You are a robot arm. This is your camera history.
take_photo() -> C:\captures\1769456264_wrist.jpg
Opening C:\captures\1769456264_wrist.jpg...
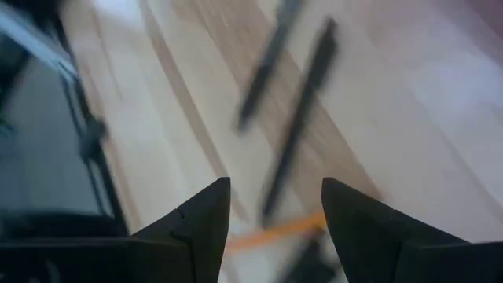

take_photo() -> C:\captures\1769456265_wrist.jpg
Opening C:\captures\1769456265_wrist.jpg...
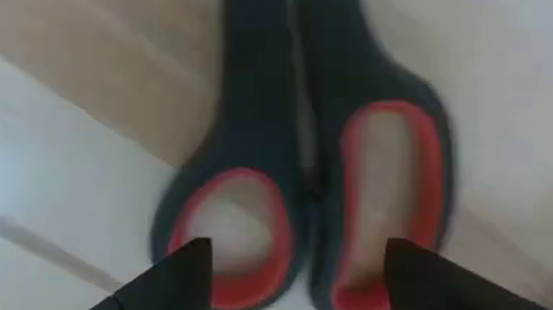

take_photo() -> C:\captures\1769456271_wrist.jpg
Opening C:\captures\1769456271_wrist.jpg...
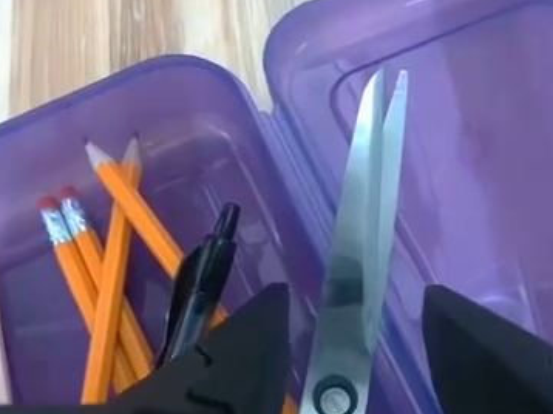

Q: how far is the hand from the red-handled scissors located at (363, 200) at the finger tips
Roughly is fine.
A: 3 cm.
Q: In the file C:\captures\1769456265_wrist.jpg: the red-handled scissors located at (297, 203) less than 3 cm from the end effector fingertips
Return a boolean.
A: True
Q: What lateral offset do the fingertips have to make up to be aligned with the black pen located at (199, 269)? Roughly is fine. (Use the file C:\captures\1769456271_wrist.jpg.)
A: 4 cm to the left.
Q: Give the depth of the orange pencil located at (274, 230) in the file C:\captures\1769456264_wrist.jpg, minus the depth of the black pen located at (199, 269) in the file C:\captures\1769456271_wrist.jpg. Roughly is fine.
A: 3 cm.
